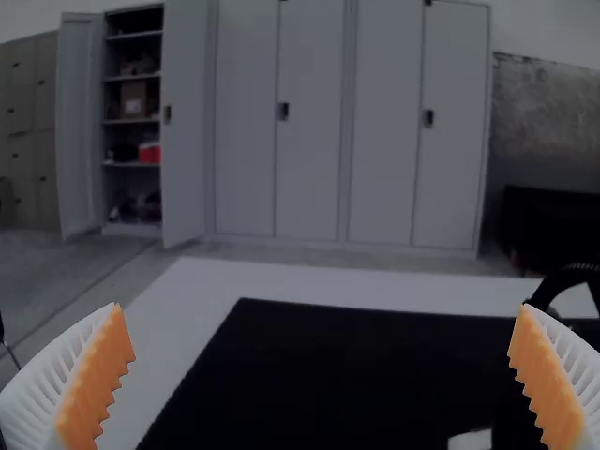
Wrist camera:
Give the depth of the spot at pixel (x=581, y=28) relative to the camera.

3.35 metres

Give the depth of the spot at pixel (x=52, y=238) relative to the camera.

3.73 metres

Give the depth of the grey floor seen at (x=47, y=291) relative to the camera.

2.71 metres

